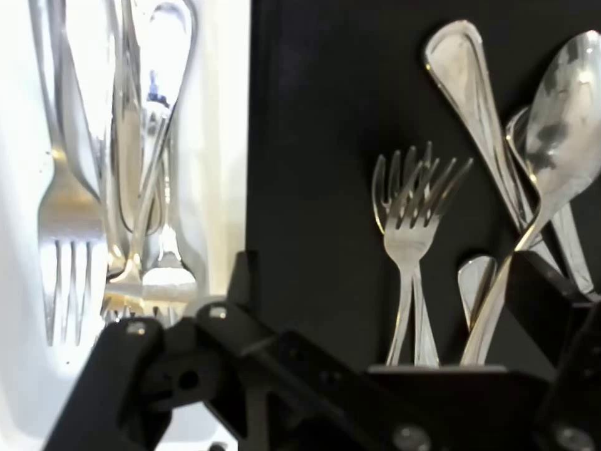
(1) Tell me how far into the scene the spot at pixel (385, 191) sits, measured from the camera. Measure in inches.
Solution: The spot at pixel (385, 191) sits about 8.3in away.
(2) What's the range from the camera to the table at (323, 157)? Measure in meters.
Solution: 0.198m from the camera.
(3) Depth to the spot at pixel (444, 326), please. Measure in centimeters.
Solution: Somewhere near 25.2cm.
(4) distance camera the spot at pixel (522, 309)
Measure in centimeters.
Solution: Roughly 14.9cm from the viewpoint.
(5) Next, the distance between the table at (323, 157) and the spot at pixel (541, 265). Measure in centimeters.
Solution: About 9.5cm, straight-line.
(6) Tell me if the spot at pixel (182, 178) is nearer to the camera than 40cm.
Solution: yes
